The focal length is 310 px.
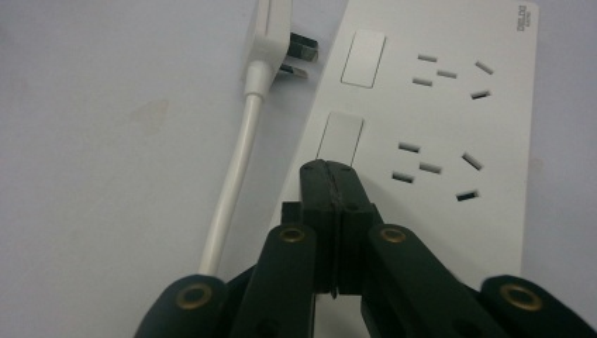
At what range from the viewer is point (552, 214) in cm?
12.8

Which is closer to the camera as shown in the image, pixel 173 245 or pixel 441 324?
pixel 441 324

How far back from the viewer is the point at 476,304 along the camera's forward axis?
0.168ft

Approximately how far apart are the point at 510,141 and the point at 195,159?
13.8 centimetres

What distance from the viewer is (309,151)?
122 mm

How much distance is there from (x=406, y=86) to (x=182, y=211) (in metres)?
0.12

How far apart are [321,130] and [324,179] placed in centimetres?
4.0

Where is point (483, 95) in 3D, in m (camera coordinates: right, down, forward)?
(0.076, -0.030, 0.124)

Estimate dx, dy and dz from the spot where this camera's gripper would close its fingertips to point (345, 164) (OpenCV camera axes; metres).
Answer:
(0.010, -0.008, 0.006)

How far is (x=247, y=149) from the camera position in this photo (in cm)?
12.7

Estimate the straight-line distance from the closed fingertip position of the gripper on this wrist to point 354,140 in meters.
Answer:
0.02

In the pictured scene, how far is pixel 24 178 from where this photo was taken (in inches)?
6.26

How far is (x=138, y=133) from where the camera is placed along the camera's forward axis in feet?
0.53

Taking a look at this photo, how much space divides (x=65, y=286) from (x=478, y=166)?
182 mm

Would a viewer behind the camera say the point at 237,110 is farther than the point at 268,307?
Yes

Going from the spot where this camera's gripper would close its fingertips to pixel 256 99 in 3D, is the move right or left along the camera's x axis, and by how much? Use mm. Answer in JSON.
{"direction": "left", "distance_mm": 27}

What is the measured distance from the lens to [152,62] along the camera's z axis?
0.18m

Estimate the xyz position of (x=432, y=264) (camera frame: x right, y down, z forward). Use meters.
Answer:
(0.027, 0.019, 0.061)

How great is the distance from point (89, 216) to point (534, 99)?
223mm

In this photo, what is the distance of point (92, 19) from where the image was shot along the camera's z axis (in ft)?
0.65

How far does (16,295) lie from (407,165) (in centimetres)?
18.0

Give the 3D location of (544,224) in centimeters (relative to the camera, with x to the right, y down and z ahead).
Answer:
(10.3, 2.3, 12.7)

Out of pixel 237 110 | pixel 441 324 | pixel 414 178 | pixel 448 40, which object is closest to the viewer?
pixel 441 324

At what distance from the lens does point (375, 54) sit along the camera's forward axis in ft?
0.44

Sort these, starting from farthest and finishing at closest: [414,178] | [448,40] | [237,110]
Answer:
[237,110], [448,40], [414,178]

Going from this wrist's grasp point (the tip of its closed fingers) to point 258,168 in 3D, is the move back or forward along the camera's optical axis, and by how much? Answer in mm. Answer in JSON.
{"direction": "forward", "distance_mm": 36}

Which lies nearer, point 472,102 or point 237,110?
point 472,102
